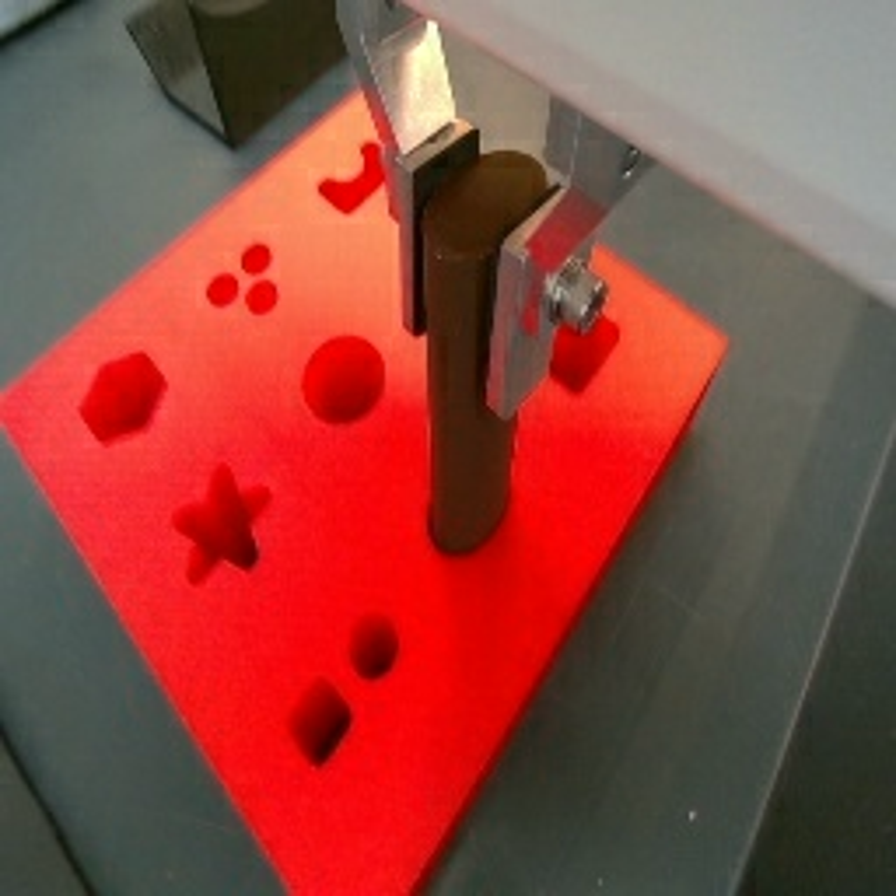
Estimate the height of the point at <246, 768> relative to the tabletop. Its height is 4.9 centimetres.
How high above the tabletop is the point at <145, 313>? It's 4.9 centimetres up.
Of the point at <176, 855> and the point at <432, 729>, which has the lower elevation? It's the point at <176, 855>.
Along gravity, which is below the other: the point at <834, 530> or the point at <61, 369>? It's the point at <834, 530>.
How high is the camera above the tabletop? It's 23.4 centimetres up.
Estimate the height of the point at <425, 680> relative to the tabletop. It's 4.8 centimetres up.
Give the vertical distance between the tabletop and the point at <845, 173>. It's 19.6 centimetres up.
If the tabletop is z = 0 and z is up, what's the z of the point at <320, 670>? It's 4.8 centimetres up.
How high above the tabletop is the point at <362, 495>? Its height is 4.8 centimetres.
